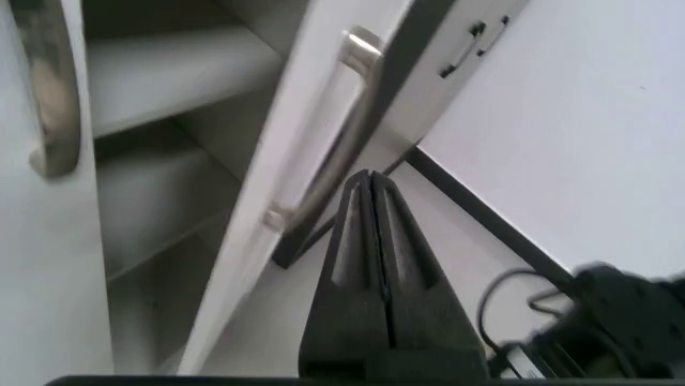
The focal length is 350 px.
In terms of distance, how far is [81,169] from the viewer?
16.5cm

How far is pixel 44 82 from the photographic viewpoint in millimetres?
127

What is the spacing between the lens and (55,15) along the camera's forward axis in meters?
0.12

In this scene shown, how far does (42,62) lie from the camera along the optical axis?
0.12 metres

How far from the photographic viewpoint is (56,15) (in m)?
0.12
